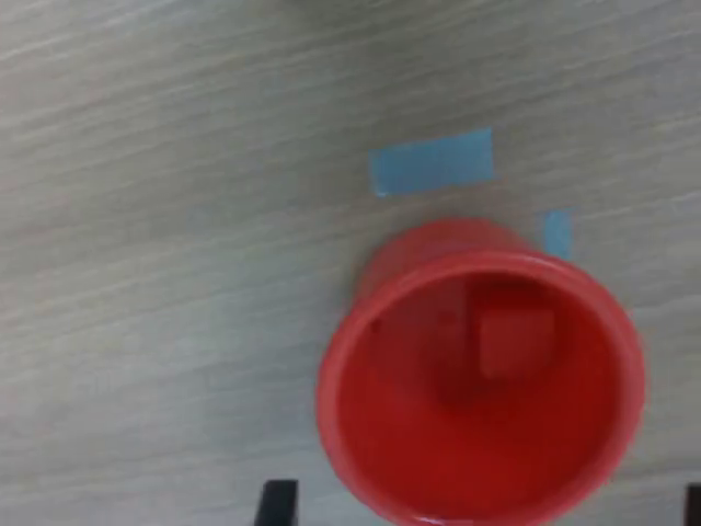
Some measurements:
What is the direct line distance between point (105,338) and point (689,297) in cm? Number only.
=> 23.1
How far does point (202,39) sit from point (600,324) in cm? Number only.
=> 16.1
Find the distance between point (105,338) and the camera. I need it in cm. Number only.
=> 27.2
Estimate the camera's range to point (553,290). I need it in cm. Number only.
=> 22.8
